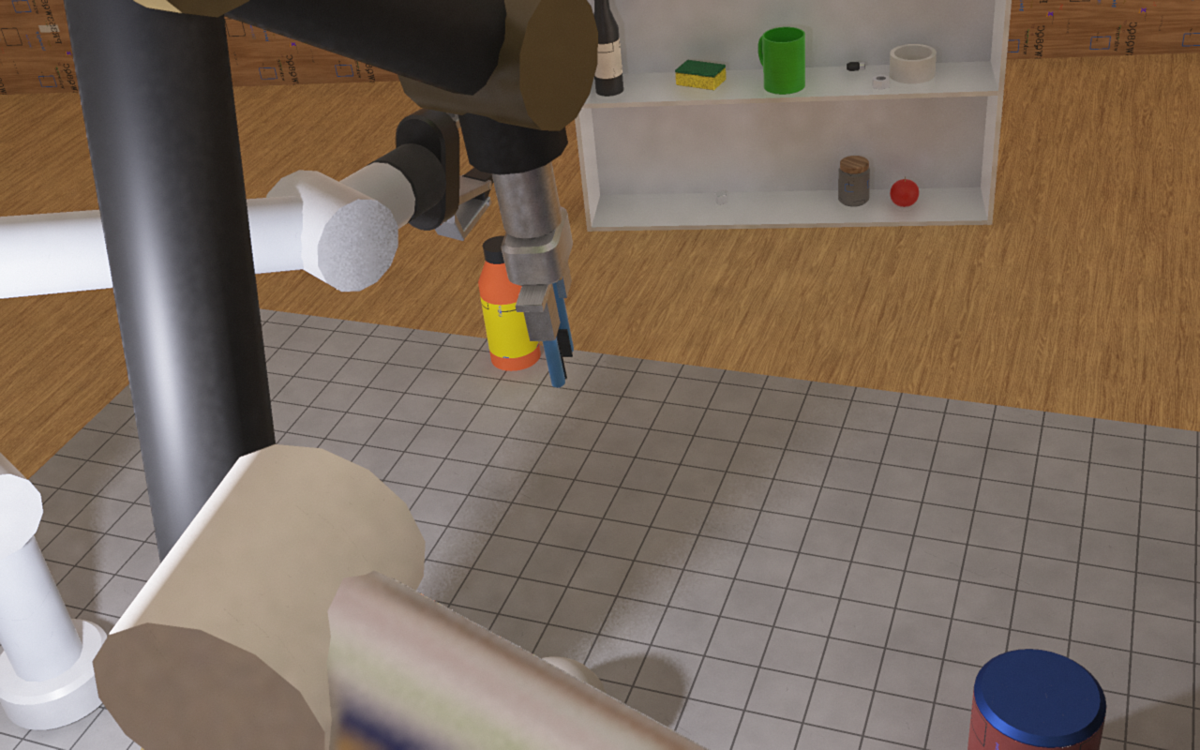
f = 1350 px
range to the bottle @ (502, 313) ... 126cm
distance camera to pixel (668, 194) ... 308cm
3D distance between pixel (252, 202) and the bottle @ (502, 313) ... 42cm
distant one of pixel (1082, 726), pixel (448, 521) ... pixel (448, 521)
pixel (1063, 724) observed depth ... 76cm
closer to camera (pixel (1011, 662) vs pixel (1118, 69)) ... pixel (1011, 662)
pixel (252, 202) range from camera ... 87cm
